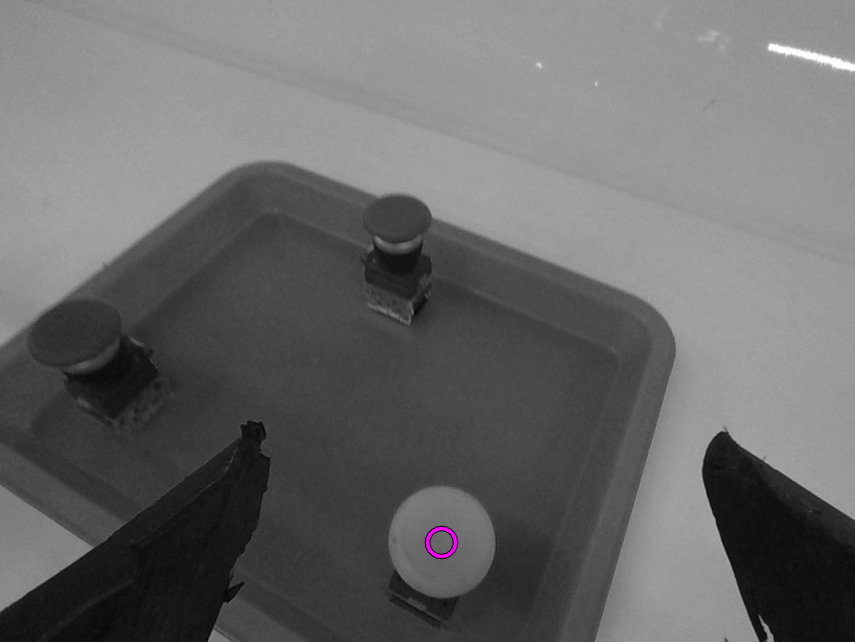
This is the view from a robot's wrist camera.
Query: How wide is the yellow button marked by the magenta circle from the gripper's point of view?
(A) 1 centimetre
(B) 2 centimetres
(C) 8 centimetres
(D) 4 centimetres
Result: D
